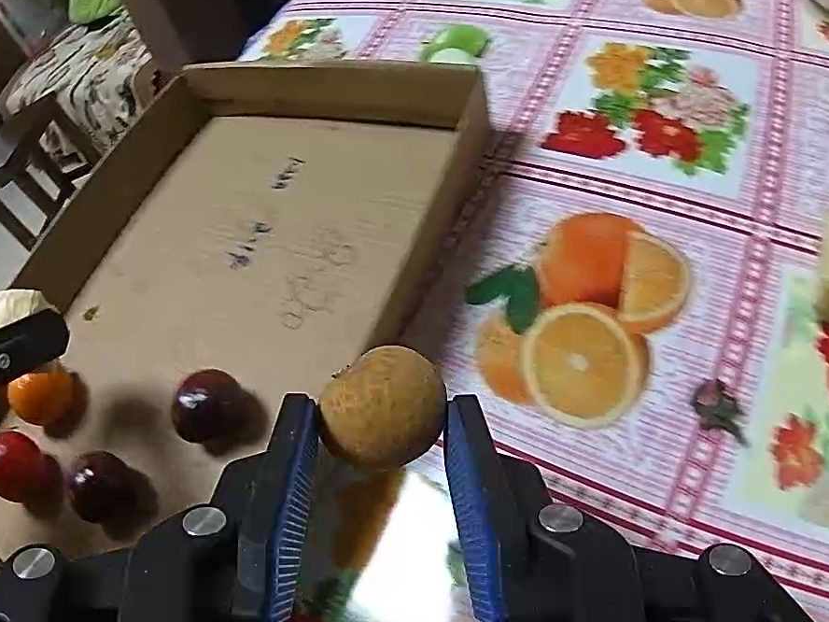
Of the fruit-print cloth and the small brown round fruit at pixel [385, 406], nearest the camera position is the small brown round fruit.
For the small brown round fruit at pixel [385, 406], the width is 2.8 cm.
